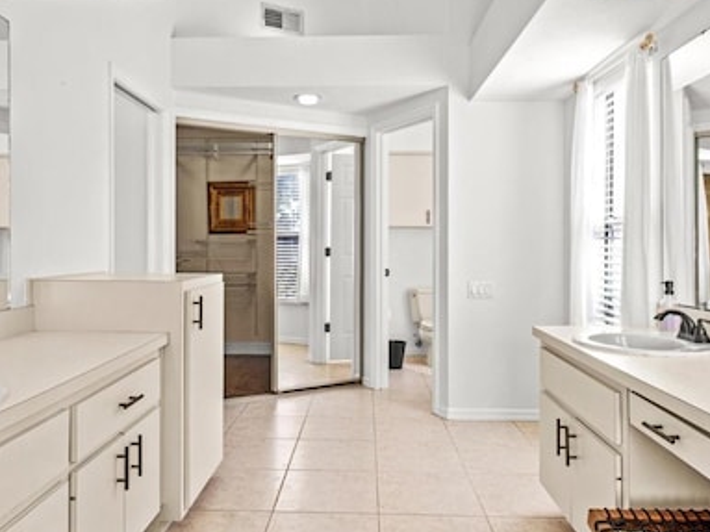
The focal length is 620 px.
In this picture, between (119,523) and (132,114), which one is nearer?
(119,523)

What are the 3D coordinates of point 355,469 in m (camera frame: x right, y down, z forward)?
(0.00, 1.12, 3.37)

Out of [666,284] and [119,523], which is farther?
[666,284]

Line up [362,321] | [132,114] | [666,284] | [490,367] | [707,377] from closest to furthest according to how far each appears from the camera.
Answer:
[707,377]
[666,284]
[132,114]
[490,367]
[362,321]

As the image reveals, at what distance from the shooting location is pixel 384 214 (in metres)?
5.22

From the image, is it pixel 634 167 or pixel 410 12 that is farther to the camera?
pixel 410 12

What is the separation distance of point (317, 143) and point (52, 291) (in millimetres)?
3620

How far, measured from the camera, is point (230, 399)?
4.95 metres

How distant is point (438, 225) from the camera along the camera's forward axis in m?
4.60

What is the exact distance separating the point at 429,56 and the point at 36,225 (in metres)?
2.92

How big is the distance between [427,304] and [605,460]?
4.84m

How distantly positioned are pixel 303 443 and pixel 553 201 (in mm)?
2428

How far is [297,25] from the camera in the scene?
4.76m

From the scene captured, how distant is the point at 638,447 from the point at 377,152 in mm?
3693

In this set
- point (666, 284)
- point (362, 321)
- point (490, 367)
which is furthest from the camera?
point (362, 321)

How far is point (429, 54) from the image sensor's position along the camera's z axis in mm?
4408

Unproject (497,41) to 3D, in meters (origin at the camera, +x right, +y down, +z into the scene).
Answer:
(0.81, -1.27, 3.60)

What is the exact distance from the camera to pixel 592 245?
393cm

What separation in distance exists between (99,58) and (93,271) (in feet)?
3.28

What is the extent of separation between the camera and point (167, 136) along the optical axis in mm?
4110

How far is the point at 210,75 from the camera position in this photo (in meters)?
4.36

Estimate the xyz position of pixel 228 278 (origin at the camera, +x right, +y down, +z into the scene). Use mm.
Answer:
(-1276, 133, 6184)

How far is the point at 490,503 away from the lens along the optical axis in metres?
2.96
